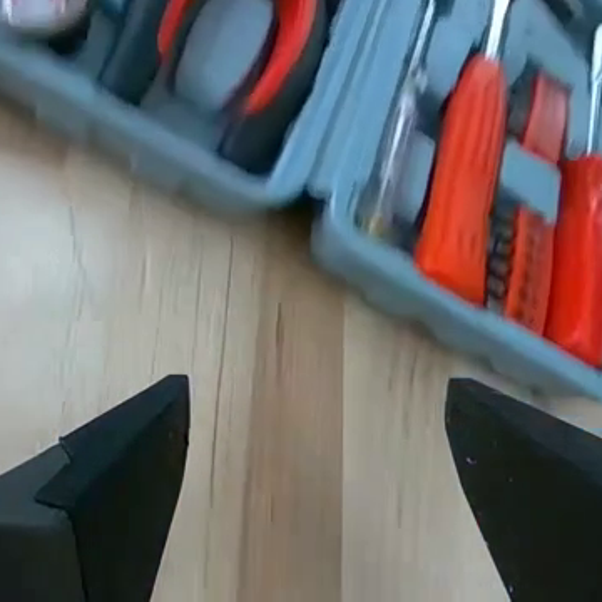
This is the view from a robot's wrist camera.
[request] From the wrist cam's point of view, where is the screwdriver at [450, 249] relative to the gripper's aim, horizontally and vertically? Answer in m. No need to be exact. Number only. Use signs: + is left and down.
[reply] [-0.04, -0.02]
[request] What distance along the pointing axis separates the jaws from the tool case at [153, 132]? Answer in m. No need to be exact. Number only.
[reply] 0.05
[request] How far is the tool case at [153, 132] displaced sideways from the gripper fingers? Answer in m. No need to be exact. Number only. Positive means left.
[reply] 0.04
[request] Forward distance along the tool axis, fingertips to the screwdriver at [450, 249]? Answer in m. No need to be exact. Number only.
[reply] 0.06
